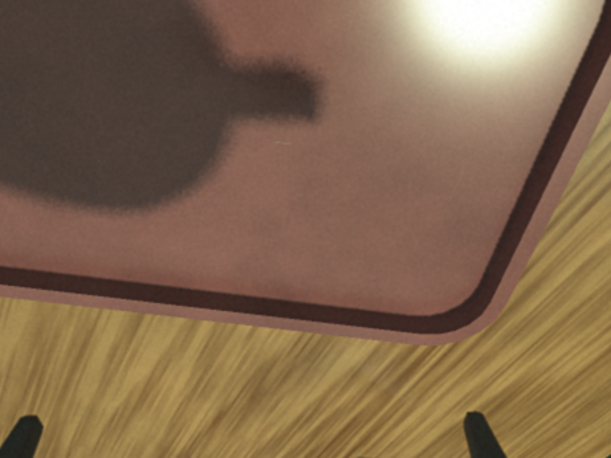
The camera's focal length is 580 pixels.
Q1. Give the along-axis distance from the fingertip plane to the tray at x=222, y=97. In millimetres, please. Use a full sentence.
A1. Along the tool axis, the tray sits beyond the tool tip by 104 millimeters.

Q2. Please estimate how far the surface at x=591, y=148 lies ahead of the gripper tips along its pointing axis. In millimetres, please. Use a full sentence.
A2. Along where the gripper points, the separation between its tips and the surface at x=591, y=148 is 103 millimeters.

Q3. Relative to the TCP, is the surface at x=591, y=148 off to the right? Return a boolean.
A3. true

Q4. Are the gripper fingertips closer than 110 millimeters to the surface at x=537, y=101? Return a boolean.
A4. false

